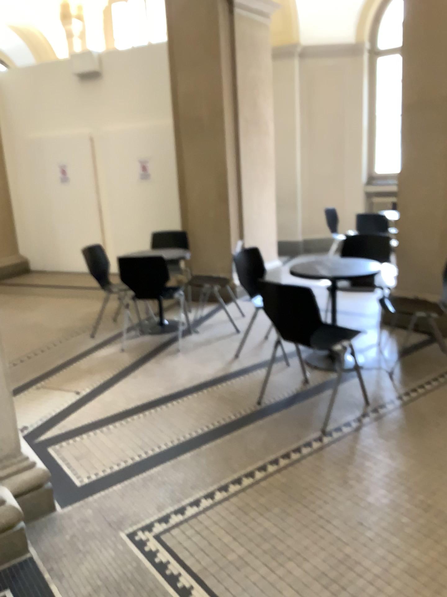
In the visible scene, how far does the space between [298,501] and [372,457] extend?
0.53 m

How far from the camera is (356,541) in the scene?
6.49 feet

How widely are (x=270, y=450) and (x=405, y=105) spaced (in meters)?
3.09

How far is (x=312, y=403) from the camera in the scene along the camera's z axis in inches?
124

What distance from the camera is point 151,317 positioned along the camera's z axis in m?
4.88

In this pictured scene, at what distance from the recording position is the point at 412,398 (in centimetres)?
313

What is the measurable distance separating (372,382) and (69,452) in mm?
1962

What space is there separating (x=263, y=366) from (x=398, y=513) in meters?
1.74

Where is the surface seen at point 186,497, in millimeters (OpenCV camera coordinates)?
(-174, 913, 2303)

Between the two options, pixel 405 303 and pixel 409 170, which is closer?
pixel 405 303

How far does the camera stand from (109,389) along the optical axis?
3.51 metres

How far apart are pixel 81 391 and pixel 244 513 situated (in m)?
1.72

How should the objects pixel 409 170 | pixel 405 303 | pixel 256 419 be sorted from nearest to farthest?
pixel 256 419 < pixel 405 303 < pixel 409 170

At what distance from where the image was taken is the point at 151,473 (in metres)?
2.49

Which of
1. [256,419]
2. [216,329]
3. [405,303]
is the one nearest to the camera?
[256,419]

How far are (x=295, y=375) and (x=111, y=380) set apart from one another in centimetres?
133

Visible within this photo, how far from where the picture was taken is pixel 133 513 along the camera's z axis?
2.22 meters

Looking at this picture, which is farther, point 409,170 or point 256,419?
point 409,170

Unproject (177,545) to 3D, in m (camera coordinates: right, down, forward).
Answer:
(-0.19, 0.99, 2.00)

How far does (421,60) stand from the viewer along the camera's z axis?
405 centimetres

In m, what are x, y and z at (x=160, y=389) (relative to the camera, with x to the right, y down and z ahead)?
(-0.44, 0.64, 3.48)

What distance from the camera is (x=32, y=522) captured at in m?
2.17
